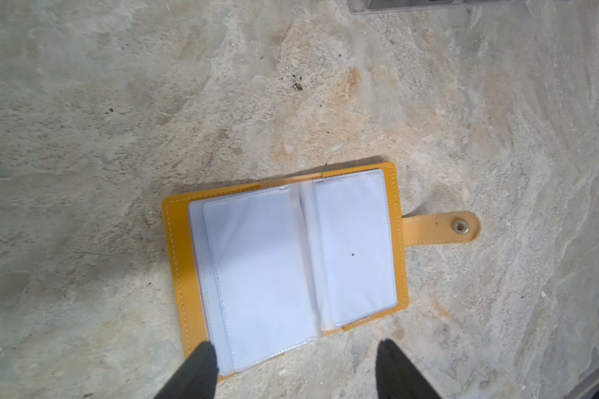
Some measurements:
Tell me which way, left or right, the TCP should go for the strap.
Right
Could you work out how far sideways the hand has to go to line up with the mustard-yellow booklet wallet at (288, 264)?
0.006m left
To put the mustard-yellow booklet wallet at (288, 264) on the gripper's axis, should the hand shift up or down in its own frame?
Down
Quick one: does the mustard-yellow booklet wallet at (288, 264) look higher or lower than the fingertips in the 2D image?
Higher
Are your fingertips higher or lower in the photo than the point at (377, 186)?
Lower
